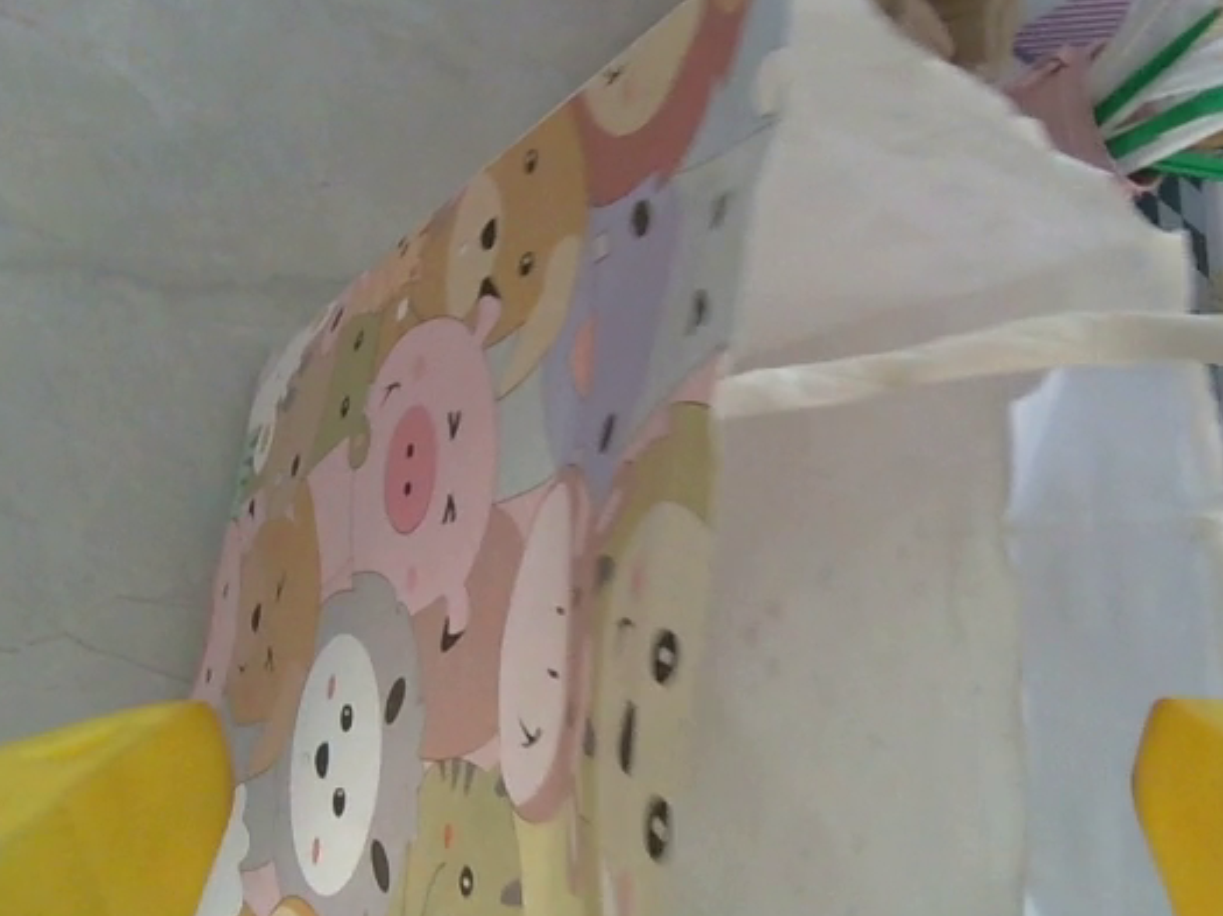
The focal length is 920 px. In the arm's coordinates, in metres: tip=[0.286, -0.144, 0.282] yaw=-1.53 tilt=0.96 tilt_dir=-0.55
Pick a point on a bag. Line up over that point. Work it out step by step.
Bag: at (497, 511)
Spot straight below the gripper: (291, 714)
Error right in the image ≈ 0.008 m
Error up in the image ≈ 0.034 m
Image right, in the arm's axes = (cos(yaw), sin(yaw)) = (cos(-1.53), sin(-1.53)) = (0.041, -0.999)
Image up, in the arm's axes = (-sin(yaw), cos(yaw)) = (0.999, 0.041)
Move = error right × image right + error up × image up = 0.008 × (0.041, -0.999) + 0.034 × (0.999, 0.041) = (0.034, -0.007) m
New position = tip + move = (0.286, -0.144) + (0.034, -0.007) = (0.320, -0.151) m
Length of the move = √(0.034² + (-0.007)²) = 0.035 m
Lined up before the move (within 0.02 m)? 0.035 ≥ 0.02, so no
